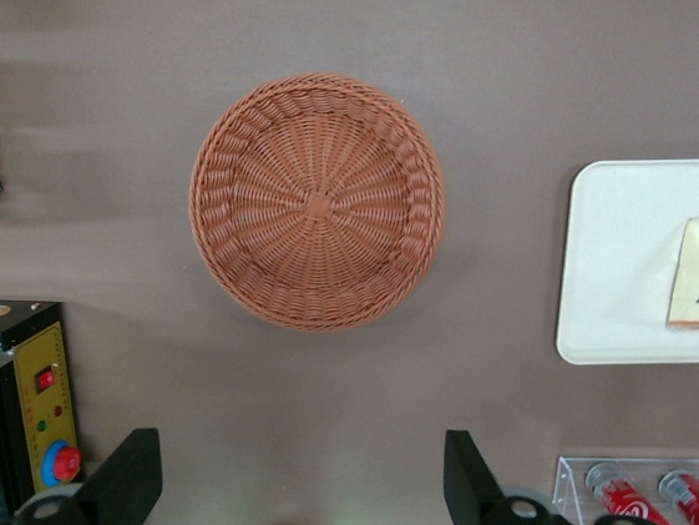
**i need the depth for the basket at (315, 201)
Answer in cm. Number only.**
59.3

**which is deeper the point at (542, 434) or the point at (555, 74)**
point at (542, 434)

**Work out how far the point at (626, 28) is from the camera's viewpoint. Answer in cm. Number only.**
56.6

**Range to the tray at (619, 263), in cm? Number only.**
62.4

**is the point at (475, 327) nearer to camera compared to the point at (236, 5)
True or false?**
False.

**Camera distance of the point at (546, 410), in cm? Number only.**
67.3

